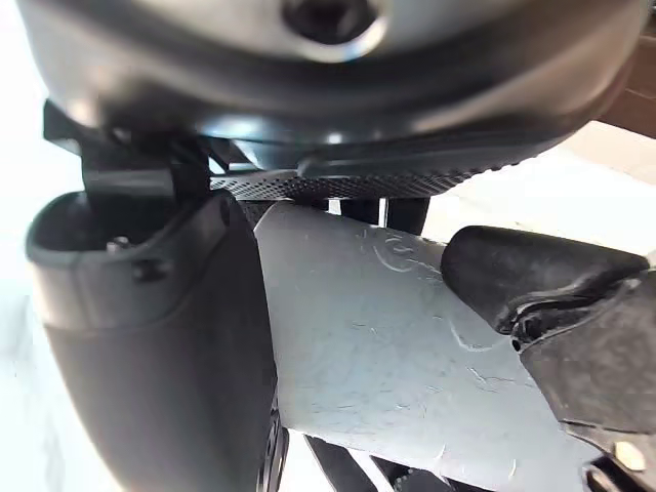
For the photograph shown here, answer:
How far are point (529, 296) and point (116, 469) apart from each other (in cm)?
8.5

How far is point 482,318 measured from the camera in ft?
0.256

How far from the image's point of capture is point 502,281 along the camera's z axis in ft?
0.228

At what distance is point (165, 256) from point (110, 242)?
0.011 metres

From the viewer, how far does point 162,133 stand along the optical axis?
5.0cm

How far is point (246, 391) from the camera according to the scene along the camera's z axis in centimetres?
6.5

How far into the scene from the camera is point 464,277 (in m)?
0.079

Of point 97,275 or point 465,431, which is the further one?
point 465,431

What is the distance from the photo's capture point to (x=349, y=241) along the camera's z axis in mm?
97

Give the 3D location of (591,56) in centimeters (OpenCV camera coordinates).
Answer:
(4.1, -3.1, 4.7)

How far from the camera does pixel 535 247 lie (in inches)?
2.55

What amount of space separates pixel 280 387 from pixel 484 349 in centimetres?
5.6

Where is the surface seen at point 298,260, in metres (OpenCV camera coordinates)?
(-0.009, 0.001, 0.094)

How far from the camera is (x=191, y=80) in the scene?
44 millimetres

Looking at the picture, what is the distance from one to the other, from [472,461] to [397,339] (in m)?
0.034

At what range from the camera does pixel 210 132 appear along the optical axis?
0.165ft

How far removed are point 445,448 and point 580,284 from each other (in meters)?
0.051

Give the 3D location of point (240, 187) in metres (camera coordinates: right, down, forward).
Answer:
(-0.021, -0.017, 0.075)

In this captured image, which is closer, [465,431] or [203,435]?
[203,435]

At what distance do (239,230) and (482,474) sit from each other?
0.271 feet
